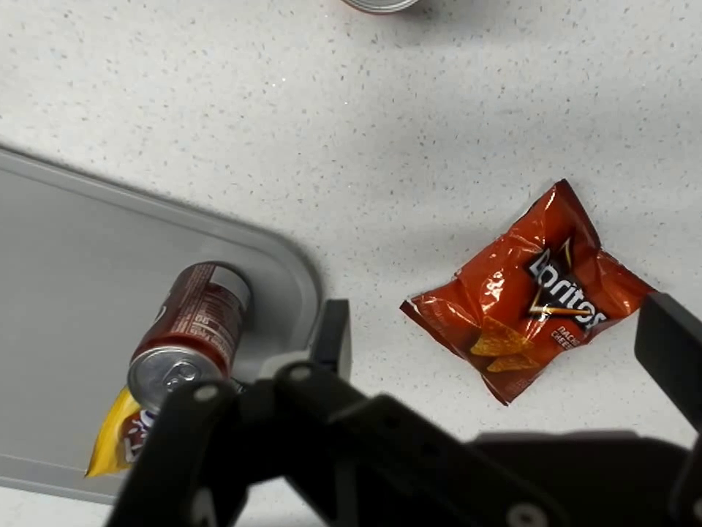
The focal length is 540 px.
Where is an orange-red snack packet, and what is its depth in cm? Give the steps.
Location: (527, 300)
Endpoints: (456, 355), (600, 243)
Span in the image = √((600 - 456)² + (355 - 243)²) = 182 px
Real span ≈ 13.5 cm
Distance = focal length · real span / span in the image = 540 · 13.5 / 182 = 40.1 cm
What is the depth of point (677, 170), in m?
0.38
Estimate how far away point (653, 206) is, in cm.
39.4
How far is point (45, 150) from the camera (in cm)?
35.3
